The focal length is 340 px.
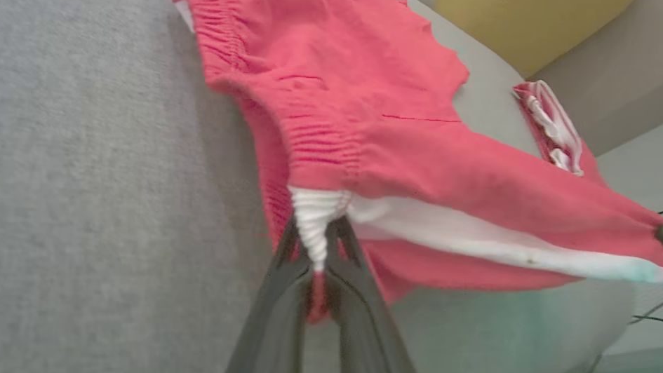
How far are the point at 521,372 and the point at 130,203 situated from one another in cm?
29.9

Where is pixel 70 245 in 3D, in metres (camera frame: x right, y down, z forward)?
(-0.095, 0.021, 0.119)

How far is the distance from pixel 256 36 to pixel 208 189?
0.271 feet

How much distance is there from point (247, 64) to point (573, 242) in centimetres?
21.2

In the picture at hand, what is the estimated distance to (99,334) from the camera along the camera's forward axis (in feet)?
0.38

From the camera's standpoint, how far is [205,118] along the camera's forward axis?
169 millimetres

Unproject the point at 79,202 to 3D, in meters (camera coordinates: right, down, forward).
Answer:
(-0.096, 0.006, 0.125)

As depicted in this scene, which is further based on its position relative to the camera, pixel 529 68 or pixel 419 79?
pixel 529 68

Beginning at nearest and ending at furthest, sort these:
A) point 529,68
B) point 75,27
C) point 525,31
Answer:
1. point 75,27
2. point 525,31
3. point 529,68

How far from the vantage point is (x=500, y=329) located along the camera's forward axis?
0.866ft

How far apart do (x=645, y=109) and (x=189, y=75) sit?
1.01m

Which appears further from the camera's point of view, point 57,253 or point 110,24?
point 110,24

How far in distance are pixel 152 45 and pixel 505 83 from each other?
49.0cm

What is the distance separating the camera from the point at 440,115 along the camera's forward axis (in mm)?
288

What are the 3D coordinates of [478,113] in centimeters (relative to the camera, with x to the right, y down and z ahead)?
(15.8, -7.9, 37.3)

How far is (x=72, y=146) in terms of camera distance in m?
0.13

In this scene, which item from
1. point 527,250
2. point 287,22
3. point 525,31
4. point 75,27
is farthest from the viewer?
point 525,31

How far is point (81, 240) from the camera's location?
0.12 m

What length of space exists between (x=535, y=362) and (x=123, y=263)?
0.31m

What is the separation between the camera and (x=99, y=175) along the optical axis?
132mm

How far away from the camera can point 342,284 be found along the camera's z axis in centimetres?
7.6

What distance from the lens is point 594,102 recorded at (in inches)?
31.86

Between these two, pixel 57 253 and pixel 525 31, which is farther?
pixel 525 31
